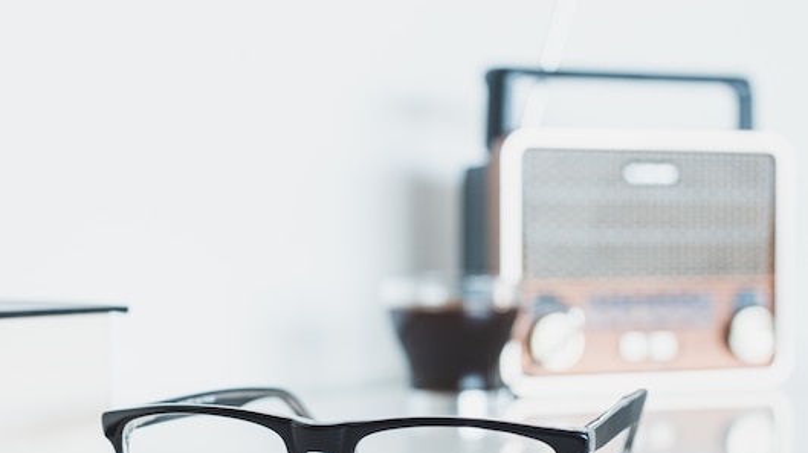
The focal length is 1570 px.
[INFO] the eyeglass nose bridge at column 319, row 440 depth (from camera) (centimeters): 41.4
